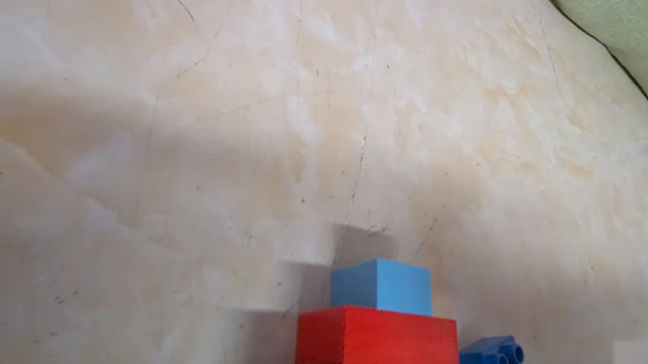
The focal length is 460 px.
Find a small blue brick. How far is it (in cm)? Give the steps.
Position in the image: (387, 286)
Opposite edges: (330, 280), (430, 289)
Apparent span = √((430 - 330)² + (289 - 280)²) = 100 px
True span ≈ 4.4 cm
Depth = focal length · true span / apparent span = 460 · 4.4 / 100 = 20.2 cm
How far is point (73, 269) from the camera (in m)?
0.14
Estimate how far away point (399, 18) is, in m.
0.31
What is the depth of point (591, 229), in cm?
40.5
